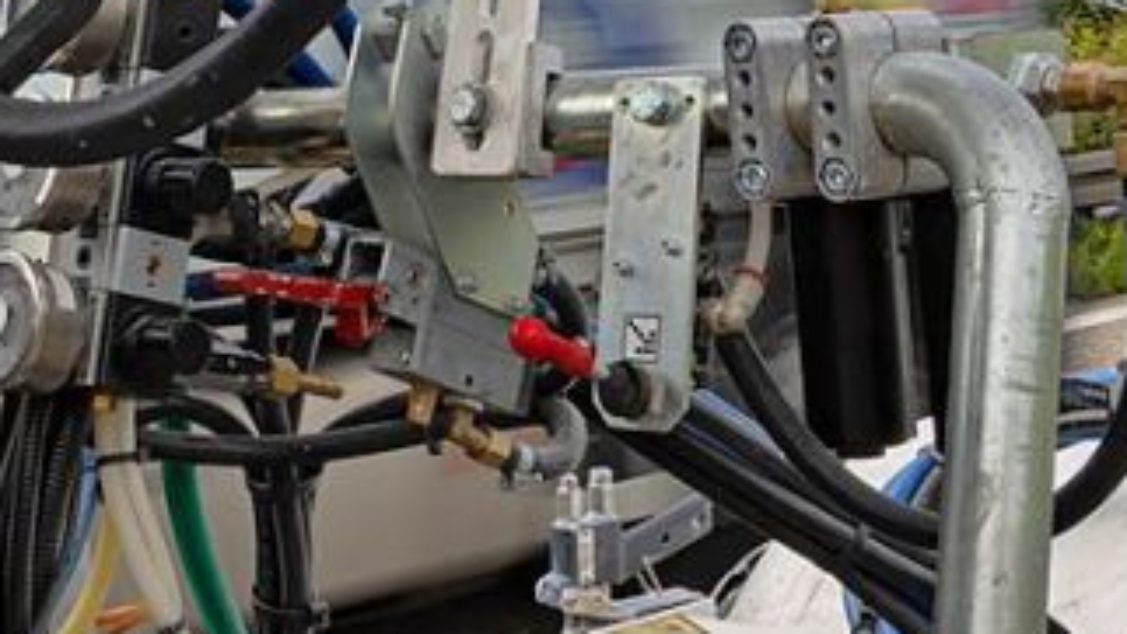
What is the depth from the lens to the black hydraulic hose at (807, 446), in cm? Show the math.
Edges: (714, 335), (936, 551)
Actual span parallel to the image plane ≈ 20.1 cm
Span in pixels = √((936 − 714)² + (551 − 335)²) = 310 px
Focal length ≈ 2680 px
Distance = focal length × actual span ÷ span in pixels = 2680 × 20.1 ÷ 310 = 173.8 cm
